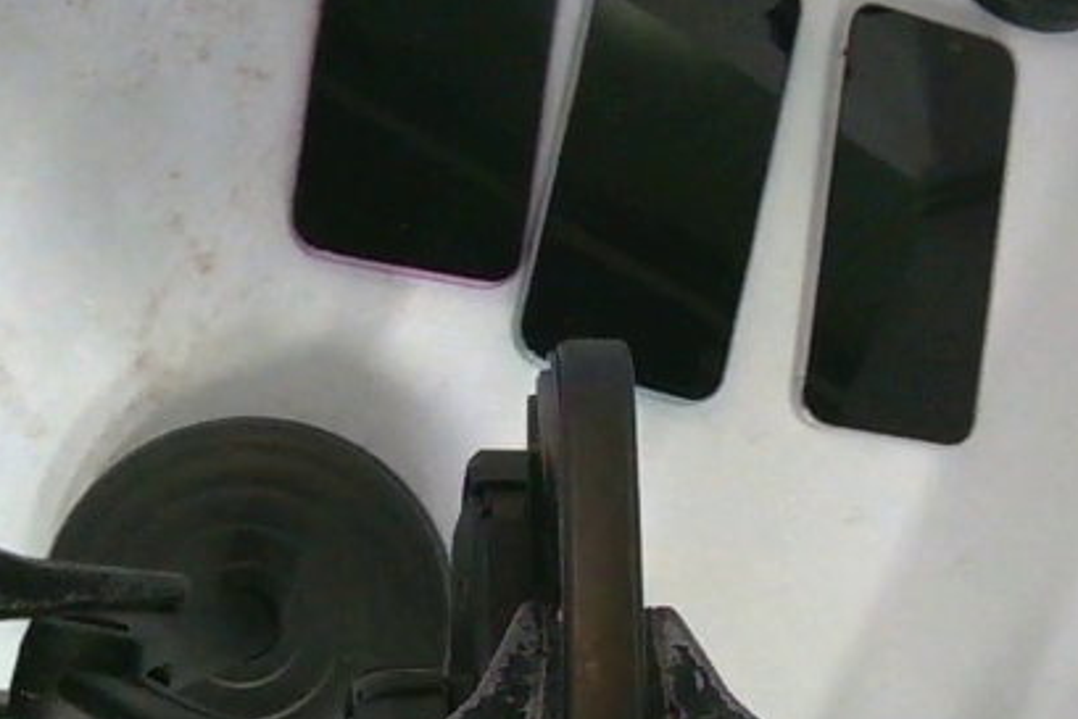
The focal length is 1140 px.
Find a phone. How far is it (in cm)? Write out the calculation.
Position in the image: (694, 11)
Endpoints: (561, 135), (762, 181)
Span in the image = sqrt((762 - 561)**2 + (181 - 135)**2) = 206 px
Actual span ~ 6.8 cm
Depth = focal length * actual span / span in the image = 1140 * 6.8 / 206 = 37.6 cm
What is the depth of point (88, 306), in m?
0.313
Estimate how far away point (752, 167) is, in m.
0.371
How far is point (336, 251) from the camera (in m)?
0.330
